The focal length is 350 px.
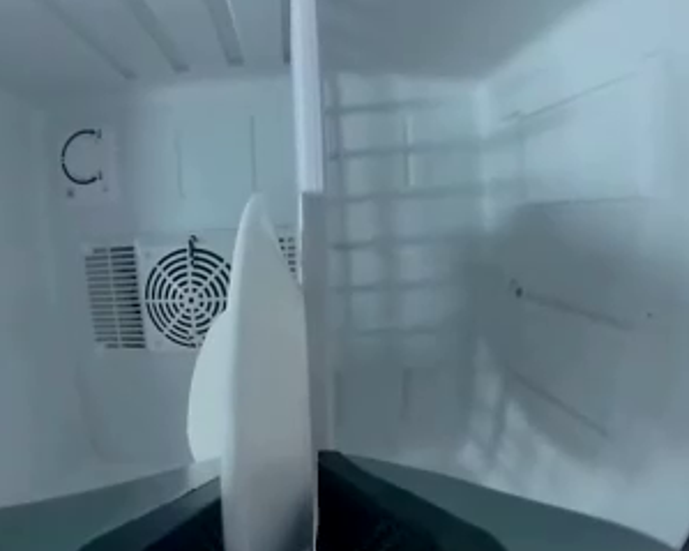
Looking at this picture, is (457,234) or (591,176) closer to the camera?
(591,176)

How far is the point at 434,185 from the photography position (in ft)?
0.902

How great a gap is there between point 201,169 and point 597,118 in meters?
0.261

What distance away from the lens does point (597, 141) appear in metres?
0.173

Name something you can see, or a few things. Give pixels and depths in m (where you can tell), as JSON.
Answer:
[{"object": "fan vent", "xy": [178, 291], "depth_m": 0.249}, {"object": "plate", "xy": [263, 434]}]

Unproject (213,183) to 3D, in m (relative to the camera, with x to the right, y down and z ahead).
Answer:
(-0.098, -0.071, 0.248)

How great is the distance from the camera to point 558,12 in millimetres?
160

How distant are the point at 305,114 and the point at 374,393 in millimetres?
241

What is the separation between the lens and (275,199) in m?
0.257

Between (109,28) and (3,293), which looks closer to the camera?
(109,28)

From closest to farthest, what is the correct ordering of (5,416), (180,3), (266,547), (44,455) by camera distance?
(266,547)
(180,3)
(5,416)
(44,455)

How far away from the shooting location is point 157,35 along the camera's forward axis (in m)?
0.165

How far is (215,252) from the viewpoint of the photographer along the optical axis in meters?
0.251

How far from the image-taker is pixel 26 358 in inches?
7.74

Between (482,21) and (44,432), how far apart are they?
0.427 m

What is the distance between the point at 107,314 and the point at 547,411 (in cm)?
34.3

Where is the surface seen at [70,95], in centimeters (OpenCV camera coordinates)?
(-20.8, -14.5, 20.6)

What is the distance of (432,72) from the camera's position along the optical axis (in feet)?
0.831
